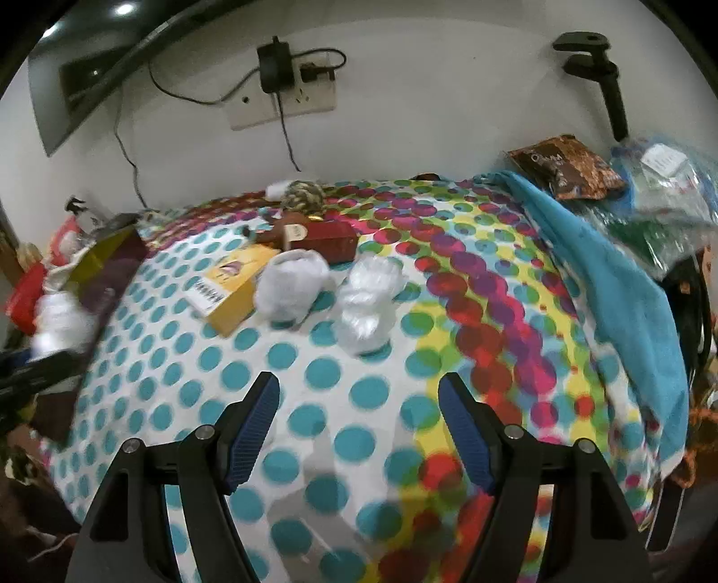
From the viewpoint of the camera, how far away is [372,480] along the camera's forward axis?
0.419 feet

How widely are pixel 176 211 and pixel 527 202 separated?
58.7 cm

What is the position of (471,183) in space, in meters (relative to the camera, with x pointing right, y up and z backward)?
(0.161, 0.172, -0.341)

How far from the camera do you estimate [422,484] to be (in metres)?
0.12

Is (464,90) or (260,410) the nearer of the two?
(260,410)

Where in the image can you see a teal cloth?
[619,287]

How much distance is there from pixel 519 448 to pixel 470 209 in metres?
0.29

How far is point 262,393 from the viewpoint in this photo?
95mm

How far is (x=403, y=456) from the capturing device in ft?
0.44

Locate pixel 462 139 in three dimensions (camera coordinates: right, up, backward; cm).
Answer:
(14.0, 22.2, -30.5)

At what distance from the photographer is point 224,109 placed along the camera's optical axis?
0.990 feet

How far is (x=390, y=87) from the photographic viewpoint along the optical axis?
269 millimetres

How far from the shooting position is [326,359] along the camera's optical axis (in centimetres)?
18.4

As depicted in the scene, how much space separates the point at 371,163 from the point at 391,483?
1.236ft

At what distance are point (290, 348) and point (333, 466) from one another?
91 mm

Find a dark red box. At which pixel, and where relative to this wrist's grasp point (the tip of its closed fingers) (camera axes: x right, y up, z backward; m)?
(332, 237), offset (-0.023, 0.093, -0.099)

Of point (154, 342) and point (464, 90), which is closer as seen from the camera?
point (154, 342)

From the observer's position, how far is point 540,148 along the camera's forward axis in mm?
252

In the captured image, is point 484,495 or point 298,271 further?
point 298,271
